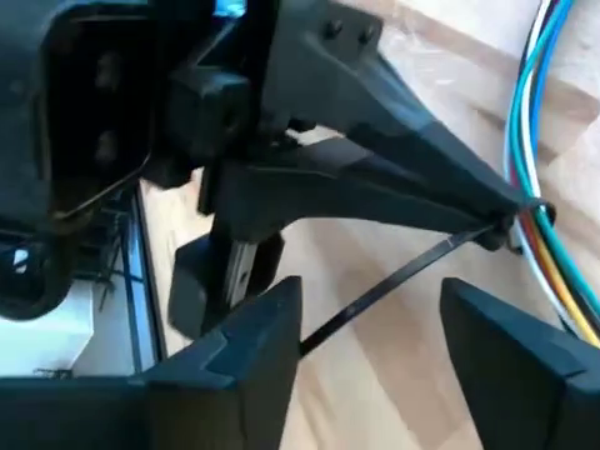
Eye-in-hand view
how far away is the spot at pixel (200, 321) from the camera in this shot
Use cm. 16 cm
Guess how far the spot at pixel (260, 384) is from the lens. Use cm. 7 cm
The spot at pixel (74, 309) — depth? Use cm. 266 cm
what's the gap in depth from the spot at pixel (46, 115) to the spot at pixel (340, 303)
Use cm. 11 cm
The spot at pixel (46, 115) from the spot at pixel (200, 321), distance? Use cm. 9 cm
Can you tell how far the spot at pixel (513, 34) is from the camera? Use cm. 17 cm
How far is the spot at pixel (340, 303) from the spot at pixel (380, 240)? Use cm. 4 cm
